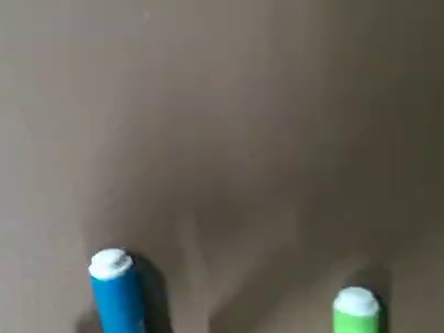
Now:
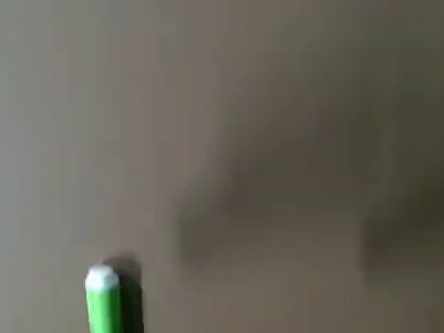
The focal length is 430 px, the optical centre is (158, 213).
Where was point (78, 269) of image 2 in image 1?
[324, 293]
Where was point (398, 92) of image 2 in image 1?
out of view
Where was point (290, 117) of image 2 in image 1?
out of view
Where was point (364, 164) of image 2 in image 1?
out of view
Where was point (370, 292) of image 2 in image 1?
out of view
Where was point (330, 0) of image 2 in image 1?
out of view
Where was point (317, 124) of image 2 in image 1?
out of view
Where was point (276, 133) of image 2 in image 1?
out of view
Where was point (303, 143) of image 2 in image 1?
out of view
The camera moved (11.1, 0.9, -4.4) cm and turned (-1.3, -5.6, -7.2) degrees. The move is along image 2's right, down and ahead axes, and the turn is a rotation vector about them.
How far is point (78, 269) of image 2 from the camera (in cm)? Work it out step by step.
In image 1: (324, 293)
Lens distortion: small
Corrected for the turn = (324, 293) rotated by (1.3, 5.6, 7.2) degrees = (362, 310)
Disparity in x = 362 − 78 = 284 px
Pixels from centre = 362 − 158 = 204 px
Depth = (focal length × move right − pixels from centre × move ahead) / disparity = (430 × 11.1 − 204 × (-4.4)) / 284 = (4773 − (-897.6)) / 284 = 5670.6 / 284 = 20.0 cm
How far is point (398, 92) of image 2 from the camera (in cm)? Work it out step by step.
In image 1: out of view, so can't triangulate
Depth by eye ≈ 16.7 cm
